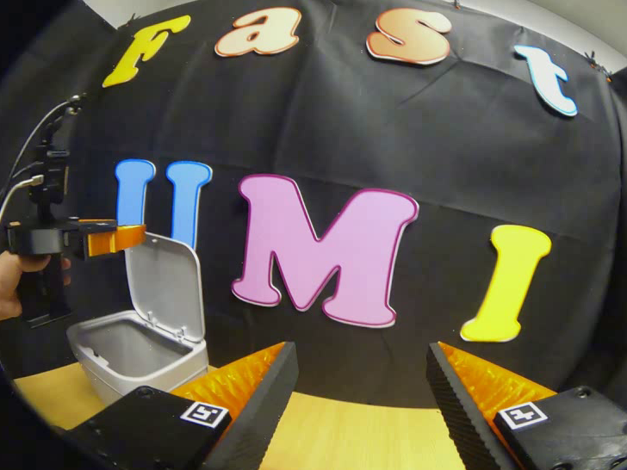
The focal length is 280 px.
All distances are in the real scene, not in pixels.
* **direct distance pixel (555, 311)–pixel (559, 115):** 0.552 m
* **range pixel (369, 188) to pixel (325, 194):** 0.082 m
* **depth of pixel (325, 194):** 0.505 m
